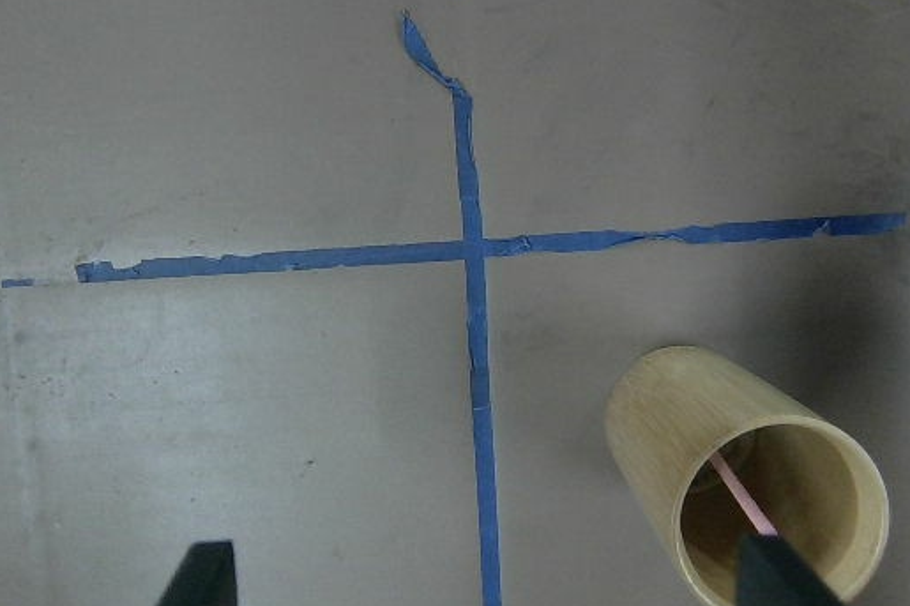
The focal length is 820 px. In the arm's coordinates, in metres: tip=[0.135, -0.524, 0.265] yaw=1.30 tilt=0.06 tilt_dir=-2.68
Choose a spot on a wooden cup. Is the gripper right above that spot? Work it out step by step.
Wooden cup: pixel (686, 405)
Going straight down, the gripper lands at: (466, 346)
Offset right in the picture ≈ 0.092 m
Offset up in the picture ≈ -0.013 m
Picture right, in the arm's axes = (cos(yaw), sin(yaw)) = (cos(1.30), sin(1.30)) = (0.267, 0.964)
Picture up, in the arm's axes = (-sin(yaw), cos(yaw)) = (-0.964, 0.267)
Move = offset right * picture right + offset up * picture up = 0.092 * (0.267, 0.964) + (-0.013) * (-0.964, 0.267) = (0.037, 0.085) m
Goal = tip + move = (0.135, -0.524) + (0.037, 0.085) = (0.172, -0.439) m
Length of the move = sqrt(0.037^2 + 0.085^2) = 0.093 m
Lined up (within 0.02 m)? 0.093 >= 0.02, so no
